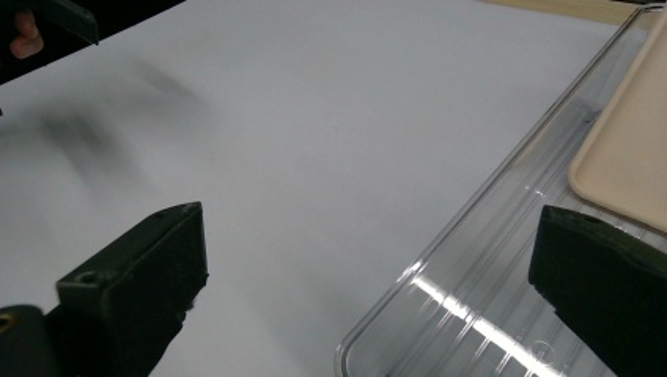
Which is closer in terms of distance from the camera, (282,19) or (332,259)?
(332,259)

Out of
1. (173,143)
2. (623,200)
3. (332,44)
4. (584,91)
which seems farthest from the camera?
(332,44)

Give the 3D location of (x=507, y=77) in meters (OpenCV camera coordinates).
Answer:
(0.144, -0.092, 0.282)

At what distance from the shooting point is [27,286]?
0.759 ft

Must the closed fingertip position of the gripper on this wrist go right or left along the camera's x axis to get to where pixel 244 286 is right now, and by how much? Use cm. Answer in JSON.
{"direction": "left", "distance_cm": 6.1}

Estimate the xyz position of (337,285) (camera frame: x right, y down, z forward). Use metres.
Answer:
(0.003, 0.055, 0.193)

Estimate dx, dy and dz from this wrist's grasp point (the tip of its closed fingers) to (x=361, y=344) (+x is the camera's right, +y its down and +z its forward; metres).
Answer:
(0.005, 0.072, 0.058)

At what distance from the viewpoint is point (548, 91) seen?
26.3cm

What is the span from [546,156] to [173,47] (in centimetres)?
42.7

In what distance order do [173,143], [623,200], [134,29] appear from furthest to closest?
1. [134,29]
2. [173,143]
3. [623,200]

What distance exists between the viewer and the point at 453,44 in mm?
324

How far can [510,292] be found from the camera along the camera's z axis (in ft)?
0.569

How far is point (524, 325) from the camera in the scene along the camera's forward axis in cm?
16.3

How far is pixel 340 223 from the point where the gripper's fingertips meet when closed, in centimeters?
10.7

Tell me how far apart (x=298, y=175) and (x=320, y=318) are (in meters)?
0.106

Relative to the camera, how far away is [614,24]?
30.2cm

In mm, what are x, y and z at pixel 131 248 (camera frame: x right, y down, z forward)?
(-38, 11, 64)

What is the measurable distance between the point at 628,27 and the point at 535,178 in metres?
0.200

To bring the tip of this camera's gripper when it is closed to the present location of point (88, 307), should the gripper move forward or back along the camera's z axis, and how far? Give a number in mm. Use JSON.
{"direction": "back", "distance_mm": 58}

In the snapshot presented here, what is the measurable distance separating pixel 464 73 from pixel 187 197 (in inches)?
9.84

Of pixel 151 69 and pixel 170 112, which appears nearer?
pixel 170 112

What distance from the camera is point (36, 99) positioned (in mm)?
406

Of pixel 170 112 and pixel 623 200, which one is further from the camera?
pixel 170 112

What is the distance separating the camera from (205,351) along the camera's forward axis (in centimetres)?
18.2

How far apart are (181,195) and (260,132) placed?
8.1 cm

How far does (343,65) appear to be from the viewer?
13.17 inches

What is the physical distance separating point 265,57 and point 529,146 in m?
0.274
